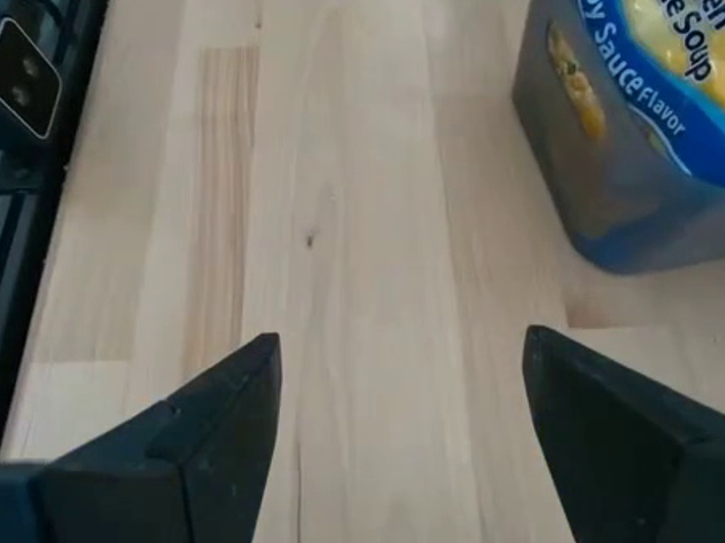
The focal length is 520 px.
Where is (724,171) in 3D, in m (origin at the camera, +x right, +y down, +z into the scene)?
(0.118, -0.033, 0.171)

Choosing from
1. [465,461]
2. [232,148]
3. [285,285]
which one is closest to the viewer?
[465,461]

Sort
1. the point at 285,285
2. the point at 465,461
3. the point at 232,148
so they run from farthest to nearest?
the point at 232,148 → the point at 285,285 → the point at 465,461

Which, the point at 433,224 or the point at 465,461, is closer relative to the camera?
the point at 465,461

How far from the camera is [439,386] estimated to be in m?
0.213

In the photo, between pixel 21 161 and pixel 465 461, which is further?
pixel 21 161

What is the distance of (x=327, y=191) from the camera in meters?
0.251

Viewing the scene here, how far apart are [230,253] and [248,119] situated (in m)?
0.077

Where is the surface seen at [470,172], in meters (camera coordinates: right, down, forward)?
(0.052, -0.048, 0.256)

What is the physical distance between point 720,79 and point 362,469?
182 mm

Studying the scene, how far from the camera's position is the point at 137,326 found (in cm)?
22.3

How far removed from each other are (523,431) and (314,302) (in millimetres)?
100

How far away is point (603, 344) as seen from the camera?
22.0 cm

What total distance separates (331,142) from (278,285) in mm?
81

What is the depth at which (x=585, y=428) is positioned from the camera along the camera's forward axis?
0.271 feet

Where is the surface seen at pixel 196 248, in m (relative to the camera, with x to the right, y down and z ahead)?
(-0.076, -0.011, 0.238)

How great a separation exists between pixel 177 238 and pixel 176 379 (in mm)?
67

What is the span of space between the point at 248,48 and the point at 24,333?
186 millimetres

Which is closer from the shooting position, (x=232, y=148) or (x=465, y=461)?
(x=465, y=461)

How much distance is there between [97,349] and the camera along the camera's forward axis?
0.218m

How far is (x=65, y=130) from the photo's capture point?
26.7cm

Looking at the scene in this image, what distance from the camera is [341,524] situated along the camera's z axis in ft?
0.627

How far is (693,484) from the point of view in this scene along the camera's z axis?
61mm
